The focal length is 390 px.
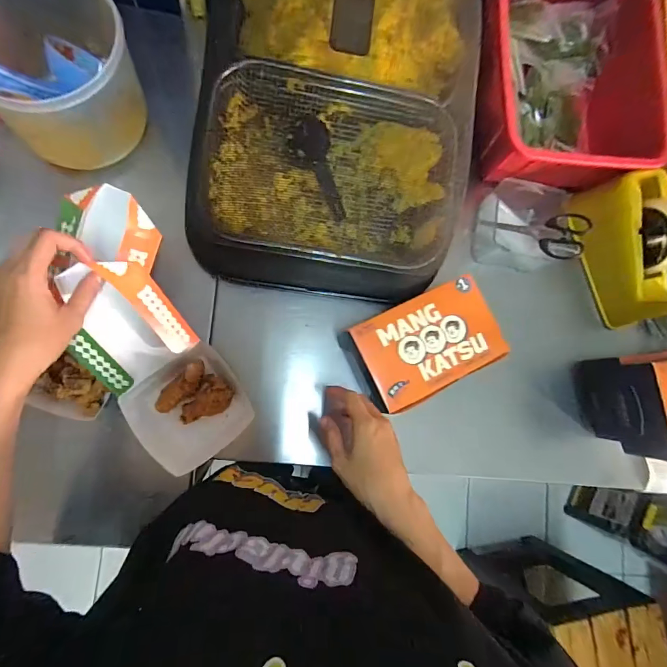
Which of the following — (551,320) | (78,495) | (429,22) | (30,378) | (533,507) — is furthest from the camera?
(533,507)

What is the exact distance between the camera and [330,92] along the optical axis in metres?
0.492

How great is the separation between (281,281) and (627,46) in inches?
23.77

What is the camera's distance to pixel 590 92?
2.101 feet

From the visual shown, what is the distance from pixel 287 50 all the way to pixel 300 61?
0.72 inches

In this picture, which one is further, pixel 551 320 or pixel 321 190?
pixel 551 320

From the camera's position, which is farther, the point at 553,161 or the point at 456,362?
the point at 553,161

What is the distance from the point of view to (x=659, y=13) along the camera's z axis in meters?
0.583

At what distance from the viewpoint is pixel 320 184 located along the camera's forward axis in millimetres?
520

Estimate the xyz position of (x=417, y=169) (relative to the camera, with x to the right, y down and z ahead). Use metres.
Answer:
(0.102, -0.203, 0.507)

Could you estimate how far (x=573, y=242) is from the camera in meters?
0.540

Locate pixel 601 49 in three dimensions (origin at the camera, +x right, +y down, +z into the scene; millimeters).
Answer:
(397, -424, 638)

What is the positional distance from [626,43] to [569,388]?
50.1cm

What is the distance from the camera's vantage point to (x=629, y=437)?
50.3 cm

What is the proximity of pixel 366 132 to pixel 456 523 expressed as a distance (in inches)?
52.77

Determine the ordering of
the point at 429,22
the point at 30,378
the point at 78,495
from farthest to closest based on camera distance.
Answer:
the point at 429,22 > the point at 78,495 > the point at 30,378

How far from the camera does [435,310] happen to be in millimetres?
485

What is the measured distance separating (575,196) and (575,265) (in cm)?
10.2

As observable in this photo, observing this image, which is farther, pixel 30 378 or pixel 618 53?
pixel 618 53

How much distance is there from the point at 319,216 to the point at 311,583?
41.1cm

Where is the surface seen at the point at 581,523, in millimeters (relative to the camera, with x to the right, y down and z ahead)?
(881, 689, 1450)

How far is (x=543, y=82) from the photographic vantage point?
61.8 cm

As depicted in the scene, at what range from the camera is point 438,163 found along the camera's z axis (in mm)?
512
